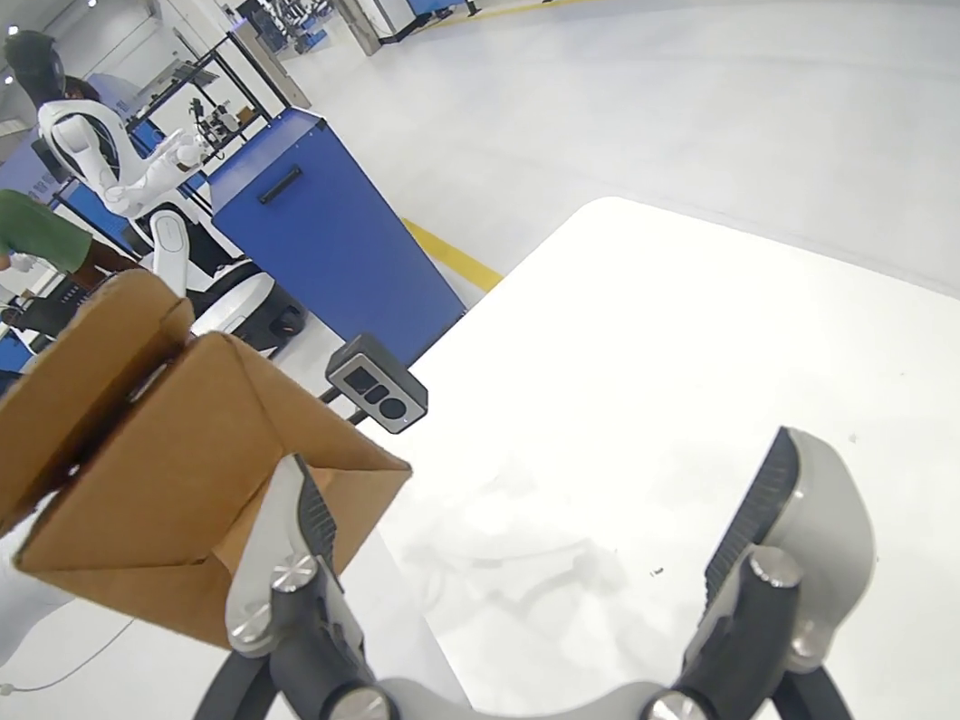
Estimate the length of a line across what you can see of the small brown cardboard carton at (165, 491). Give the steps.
Actual size: about 9.1 cm
Endpoints: (87, 597), (265, 359)
Size in pixels = sqrt((265 - 87)^2 + (597 - 359)^2) = 297 px
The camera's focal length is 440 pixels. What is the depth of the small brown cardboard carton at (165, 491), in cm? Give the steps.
Depth = focal length * actual size / size in pixels = 440 * 9.1 / 297 = 13.5 cm
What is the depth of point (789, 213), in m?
1.401
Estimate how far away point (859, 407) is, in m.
0.392
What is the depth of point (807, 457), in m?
0.083
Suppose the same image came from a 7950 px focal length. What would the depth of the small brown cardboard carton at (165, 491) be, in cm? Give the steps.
Depth = focal length * actual size / size in pixels = 7950 * 9.1 / 297 = 243.6 cm
